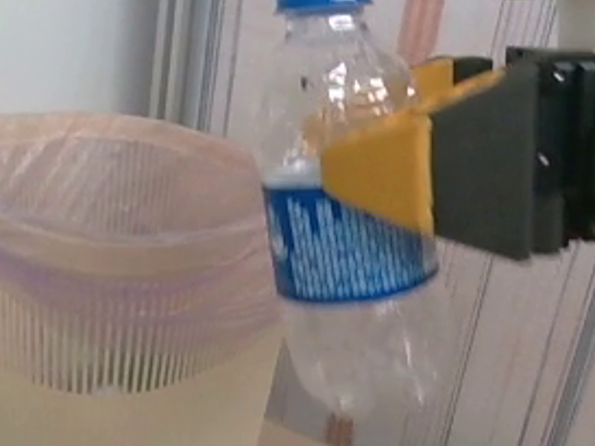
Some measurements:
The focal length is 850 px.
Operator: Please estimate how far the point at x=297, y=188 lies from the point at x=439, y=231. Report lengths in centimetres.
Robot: about 5.1 cm
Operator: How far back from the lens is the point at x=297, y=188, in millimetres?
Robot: about 279 mm
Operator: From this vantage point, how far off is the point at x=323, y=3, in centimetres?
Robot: about 28.0 cm
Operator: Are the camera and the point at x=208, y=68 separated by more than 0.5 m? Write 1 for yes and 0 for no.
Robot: 1
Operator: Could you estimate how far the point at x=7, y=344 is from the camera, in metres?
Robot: about 0.541 m
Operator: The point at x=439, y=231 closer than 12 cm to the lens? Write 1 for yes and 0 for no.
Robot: 0
